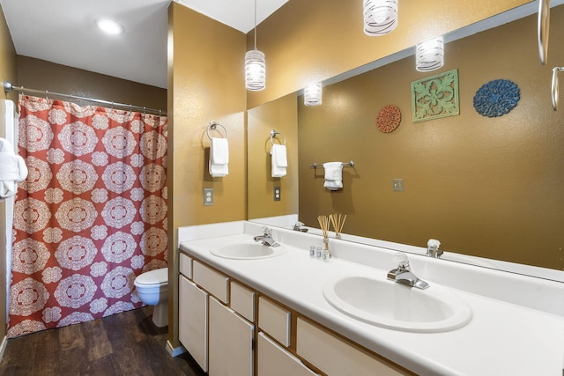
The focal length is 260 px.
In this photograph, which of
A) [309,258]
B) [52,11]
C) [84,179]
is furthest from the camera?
[84,179]

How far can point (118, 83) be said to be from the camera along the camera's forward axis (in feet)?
9.46

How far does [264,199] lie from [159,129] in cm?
141

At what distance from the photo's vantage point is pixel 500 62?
38.0 inches

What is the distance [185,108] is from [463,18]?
5.35ft

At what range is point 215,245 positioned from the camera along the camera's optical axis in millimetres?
1744

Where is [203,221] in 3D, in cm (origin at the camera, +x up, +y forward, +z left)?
(-25, 194, 59)

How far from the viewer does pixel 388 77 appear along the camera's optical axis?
4.24ft

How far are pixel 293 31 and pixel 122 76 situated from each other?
2.14 meters

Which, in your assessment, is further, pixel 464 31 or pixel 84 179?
pixel 84 179

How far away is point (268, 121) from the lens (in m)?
2.00

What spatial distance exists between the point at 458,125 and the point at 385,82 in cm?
42

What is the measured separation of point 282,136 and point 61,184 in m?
1.91

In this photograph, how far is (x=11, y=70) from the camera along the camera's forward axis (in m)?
2.12

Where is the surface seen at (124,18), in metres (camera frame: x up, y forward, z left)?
(1.24, 1.91, 1.16)

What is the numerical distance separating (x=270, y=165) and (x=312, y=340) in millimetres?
1355

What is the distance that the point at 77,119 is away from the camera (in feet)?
7.38

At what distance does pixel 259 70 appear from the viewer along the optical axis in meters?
1.68

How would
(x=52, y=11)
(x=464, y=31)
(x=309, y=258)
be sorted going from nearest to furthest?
1. (x=464, y=31)
2. (x=309, y=258)
3. (x=52, y=11)

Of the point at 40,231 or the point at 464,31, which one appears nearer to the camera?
the point at 464,31

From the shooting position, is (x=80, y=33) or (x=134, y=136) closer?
(x=80, y=33)

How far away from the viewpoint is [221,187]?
6.68 feet

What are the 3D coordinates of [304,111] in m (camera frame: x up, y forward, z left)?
(0.51, 1.71, -0.15)
